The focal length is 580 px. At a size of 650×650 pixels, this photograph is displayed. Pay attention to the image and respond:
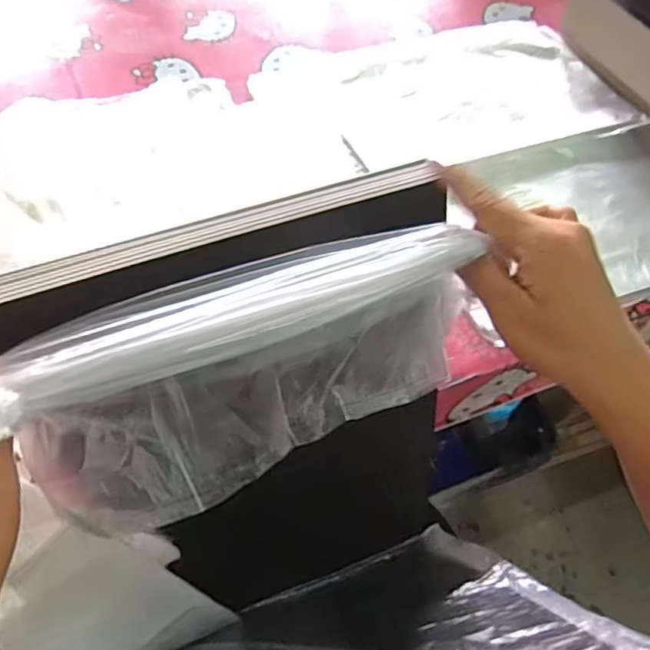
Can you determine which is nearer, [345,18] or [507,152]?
[507,152]

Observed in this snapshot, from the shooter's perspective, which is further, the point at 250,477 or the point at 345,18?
the point at 345,18

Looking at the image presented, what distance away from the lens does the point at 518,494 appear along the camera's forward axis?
1.27 m

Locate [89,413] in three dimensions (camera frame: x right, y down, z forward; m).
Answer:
(-0.114, 0.043, 0.276)

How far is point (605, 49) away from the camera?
635 mm

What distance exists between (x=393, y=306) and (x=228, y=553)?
0.48 metres

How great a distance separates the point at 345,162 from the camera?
0.61m

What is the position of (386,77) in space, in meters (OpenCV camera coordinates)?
(0.072, -0.294, 0.687)

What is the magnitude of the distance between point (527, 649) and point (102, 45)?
0.76m

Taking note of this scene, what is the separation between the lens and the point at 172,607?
1.355 ft

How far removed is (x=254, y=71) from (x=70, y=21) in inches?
10.82

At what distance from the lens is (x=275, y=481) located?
0.73 meters

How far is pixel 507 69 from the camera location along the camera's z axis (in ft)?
2.29

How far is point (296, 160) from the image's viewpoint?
598 mm

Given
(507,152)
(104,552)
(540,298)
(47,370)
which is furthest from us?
(507,152)

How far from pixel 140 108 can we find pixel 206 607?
18.97 inches

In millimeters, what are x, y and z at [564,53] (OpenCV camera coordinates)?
(295, -338, 734)

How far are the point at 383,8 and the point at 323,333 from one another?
2.177 ft

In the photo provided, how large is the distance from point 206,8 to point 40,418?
688mm

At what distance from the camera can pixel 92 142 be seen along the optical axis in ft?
1.84

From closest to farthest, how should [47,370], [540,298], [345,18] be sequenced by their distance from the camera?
[47,370]
[540,298]
[345,18]

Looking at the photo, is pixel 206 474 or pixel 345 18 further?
pixel 345 18

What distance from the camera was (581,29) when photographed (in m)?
0.66
